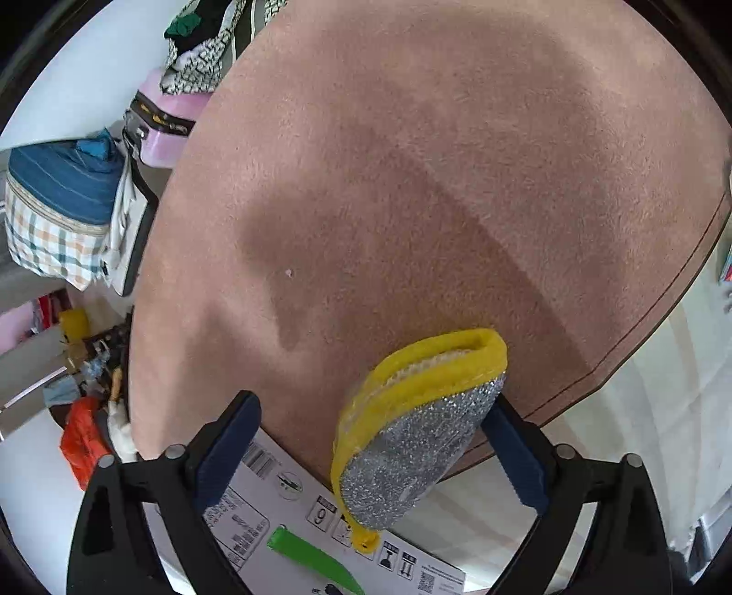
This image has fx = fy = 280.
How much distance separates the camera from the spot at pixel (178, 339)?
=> 14.5 centimetres from the camera.
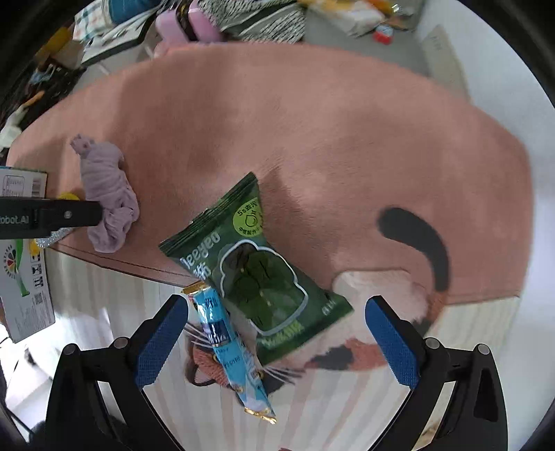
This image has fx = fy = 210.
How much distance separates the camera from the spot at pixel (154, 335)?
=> 7.0 centimetres from the camera.
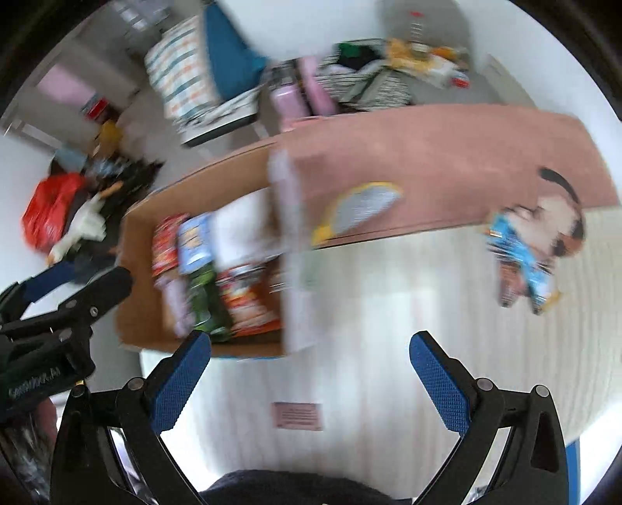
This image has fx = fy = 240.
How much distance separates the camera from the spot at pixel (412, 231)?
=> 30.2 centimetres from the camera.
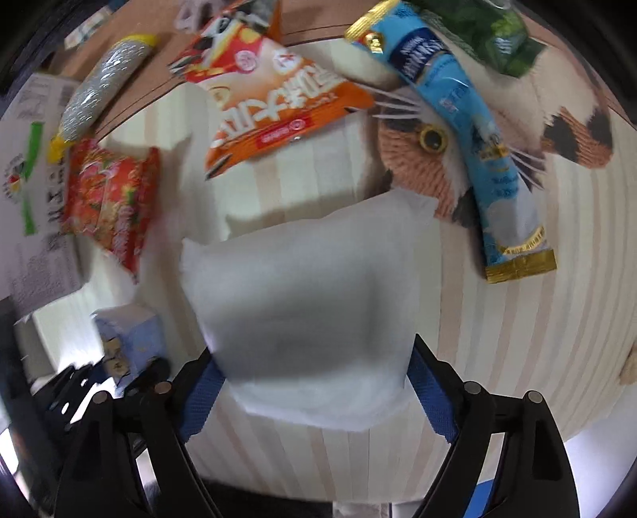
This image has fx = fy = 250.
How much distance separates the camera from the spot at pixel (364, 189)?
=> 10.9 centimetres from the camera.
